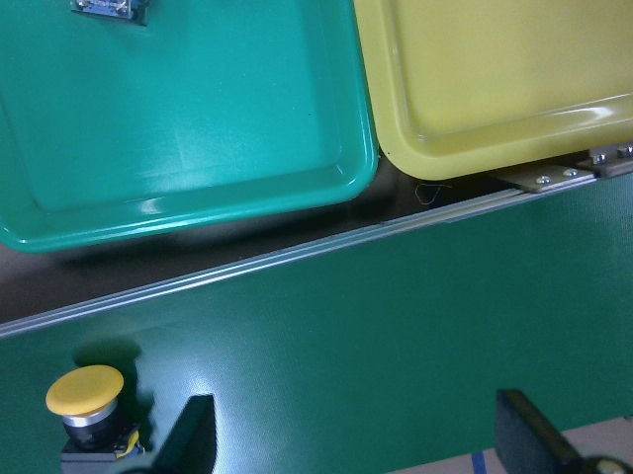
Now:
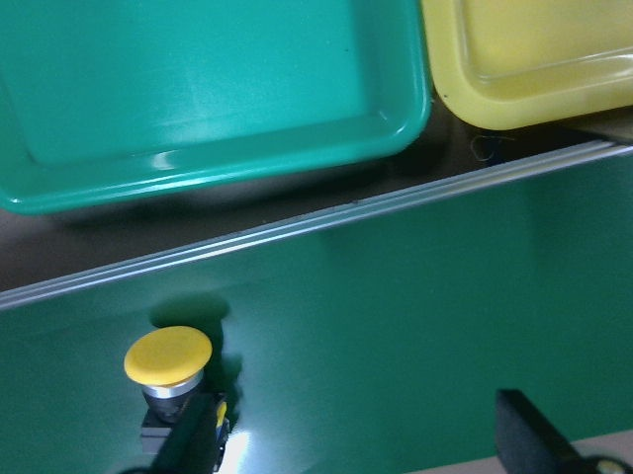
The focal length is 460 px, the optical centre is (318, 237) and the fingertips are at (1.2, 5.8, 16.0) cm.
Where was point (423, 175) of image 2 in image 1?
[377, 216]
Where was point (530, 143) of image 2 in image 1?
[462, 190]
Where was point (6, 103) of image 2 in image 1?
[16, 156]
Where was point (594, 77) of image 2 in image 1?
[510, 137]
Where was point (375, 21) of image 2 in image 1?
[332, 91]
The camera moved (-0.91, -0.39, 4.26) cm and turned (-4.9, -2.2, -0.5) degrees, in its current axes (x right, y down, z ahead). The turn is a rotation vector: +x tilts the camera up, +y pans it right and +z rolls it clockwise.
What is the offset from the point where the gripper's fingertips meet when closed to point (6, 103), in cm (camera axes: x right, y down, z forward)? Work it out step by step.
In image 1: (16, 156)
Lens distortion: small
Without the rotation = (16, 156) rotated by (4.9, 2.2, 0.5) degrees = (36, 115)
Parallax in x = 36 - 6 = 30 px
Pixels from centre = 36 - 318 = -282 px
Depth = (focal length * move right - pixels from centre * move ahead) / parallax = (460 * (-0.91) - (-282) * 4.26) / 30 = (-418.6 - (-1201.32)) / 30 = 782.72 / 30 = 26.1 cm
Right of the camera: about -17.9 cm
Down from the camera: about -7.6 cm
Offset = (right, down, depth) - fingertips = (-17.9, -7.6, 26.1) - (1.2, 5.8, 16.0) = (-19.1, -13.4, 10.1) cm
Would the fingertips close on that exact spot? no
